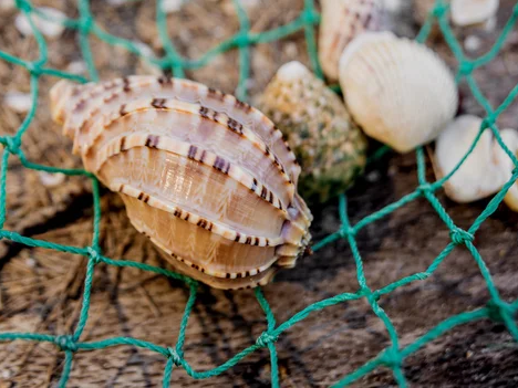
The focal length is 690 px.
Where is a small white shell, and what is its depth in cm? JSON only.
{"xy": [396, 90], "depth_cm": 17.2}
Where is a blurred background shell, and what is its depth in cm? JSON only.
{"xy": [314, 130], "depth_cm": 16.7}
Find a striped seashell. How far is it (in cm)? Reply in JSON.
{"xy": [193, 174], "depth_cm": 14.4}
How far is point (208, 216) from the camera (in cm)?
14.5
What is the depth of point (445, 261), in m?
0.172
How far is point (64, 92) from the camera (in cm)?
16.6
